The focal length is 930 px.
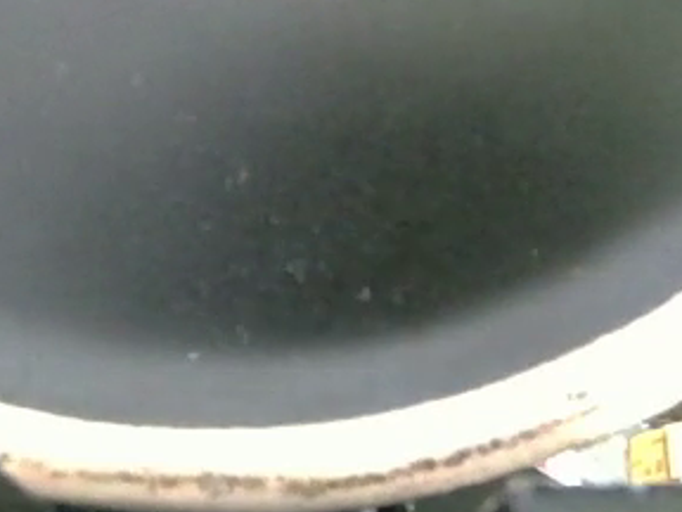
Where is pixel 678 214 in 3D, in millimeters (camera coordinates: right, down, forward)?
(19, -2, 53)

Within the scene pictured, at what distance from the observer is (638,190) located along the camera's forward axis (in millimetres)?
53

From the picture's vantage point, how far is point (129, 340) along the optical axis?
6.0 cm

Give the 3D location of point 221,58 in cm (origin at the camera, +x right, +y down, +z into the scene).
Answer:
(-0.8, -1.3, 5.8)

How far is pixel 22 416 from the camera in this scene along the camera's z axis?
0.060 meters

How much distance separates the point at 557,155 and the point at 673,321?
1.1 cm

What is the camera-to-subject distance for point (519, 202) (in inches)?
2.11

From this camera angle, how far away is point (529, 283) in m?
0.054

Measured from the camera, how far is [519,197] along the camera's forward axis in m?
0.054

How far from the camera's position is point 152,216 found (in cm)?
6.0

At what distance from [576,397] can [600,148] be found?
1.4 cm

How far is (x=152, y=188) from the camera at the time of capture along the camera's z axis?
0.059 metres

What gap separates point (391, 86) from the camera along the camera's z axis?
0.188 ft

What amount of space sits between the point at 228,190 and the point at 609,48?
0.025 meters

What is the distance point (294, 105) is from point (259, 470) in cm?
2.2

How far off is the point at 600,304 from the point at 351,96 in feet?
0.063

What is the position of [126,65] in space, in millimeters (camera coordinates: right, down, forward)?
(-14, -12, 59)
